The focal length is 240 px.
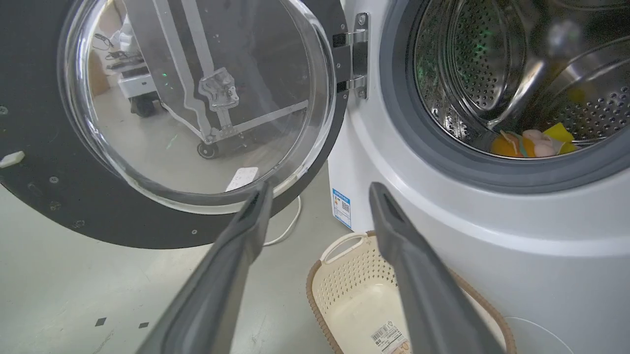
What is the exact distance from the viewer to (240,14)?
0.299 metres

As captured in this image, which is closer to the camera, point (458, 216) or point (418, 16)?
point (418, 16)

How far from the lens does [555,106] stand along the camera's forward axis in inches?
20.54

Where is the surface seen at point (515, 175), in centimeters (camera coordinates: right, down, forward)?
(27.0, -0.1, 31.5)

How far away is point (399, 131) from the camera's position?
1.426ft

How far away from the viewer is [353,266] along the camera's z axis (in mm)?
534

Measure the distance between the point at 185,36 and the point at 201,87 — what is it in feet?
0.193

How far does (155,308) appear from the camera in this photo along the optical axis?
577mm

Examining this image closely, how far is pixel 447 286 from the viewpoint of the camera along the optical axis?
6.4cm

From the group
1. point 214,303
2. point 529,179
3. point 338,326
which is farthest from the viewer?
point 338,326

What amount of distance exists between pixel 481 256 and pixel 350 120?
33.7 cm

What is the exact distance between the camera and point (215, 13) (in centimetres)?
28.5

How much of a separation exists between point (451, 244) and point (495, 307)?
0.127m

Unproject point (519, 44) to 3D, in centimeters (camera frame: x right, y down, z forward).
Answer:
(47.1, -29.9, 52.6)

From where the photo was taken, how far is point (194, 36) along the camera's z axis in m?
0.281

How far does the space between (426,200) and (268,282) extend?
17.00 inches

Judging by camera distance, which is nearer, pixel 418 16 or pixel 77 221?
pixel 77 221

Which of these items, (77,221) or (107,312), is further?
(107,312)

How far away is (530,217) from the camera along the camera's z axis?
1.027 ft

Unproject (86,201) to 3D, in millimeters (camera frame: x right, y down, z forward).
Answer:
(-253, 29, 260)

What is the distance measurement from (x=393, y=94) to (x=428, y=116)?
9.6 centimetres

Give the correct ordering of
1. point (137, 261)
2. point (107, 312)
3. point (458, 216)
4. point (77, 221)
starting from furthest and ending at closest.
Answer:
point (137, 261) → point (107, 312) → point (458, 216) → point (77, 221)

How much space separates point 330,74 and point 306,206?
0.530 metres
